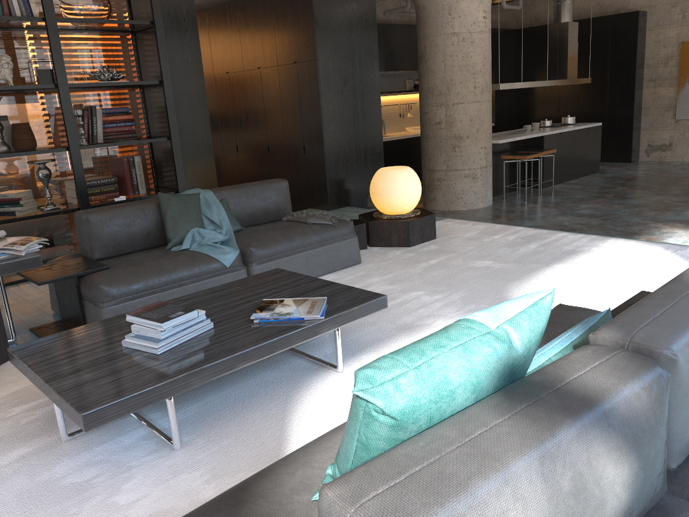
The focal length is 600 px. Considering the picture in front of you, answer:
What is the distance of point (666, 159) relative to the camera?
12505mm

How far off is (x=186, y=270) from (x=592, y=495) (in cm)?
302

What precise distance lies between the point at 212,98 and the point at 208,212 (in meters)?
4.68

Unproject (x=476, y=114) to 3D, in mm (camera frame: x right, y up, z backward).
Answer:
(1913, 2088, -8633)

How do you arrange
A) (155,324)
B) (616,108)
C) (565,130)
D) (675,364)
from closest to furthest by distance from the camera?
(675,364) < (155,324) < (565,130) < (616,108)

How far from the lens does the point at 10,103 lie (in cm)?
518

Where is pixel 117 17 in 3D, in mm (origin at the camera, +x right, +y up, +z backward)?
(-2168, 2303, -5697)

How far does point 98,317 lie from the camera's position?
343cm

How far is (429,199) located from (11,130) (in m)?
5.83

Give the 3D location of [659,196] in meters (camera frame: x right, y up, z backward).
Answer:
(4.70, 0.93, -8.91)

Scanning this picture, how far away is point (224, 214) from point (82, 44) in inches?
101

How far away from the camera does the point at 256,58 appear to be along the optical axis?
24.5 feet

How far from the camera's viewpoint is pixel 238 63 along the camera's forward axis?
25.5 feet

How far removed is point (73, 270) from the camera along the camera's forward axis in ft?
11.8

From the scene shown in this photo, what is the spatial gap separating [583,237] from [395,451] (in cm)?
448

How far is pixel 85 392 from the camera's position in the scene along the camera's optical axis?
2.15m

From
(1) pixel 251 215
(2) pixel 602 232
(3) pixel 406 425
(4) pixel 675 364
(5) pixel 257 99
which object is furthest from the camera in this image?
(5) pixel 257 99

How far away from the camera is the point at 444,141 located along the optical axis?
345 inches

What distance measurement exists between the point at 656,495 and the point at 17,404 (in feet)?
8.75

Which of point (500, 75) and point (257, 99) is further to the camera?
point (500, 75)

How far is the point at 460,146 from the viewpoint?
8.71m

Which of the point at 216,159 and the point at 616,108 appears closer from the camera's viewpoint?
the point at 216,159

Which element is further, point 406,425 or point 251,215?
point 251,215
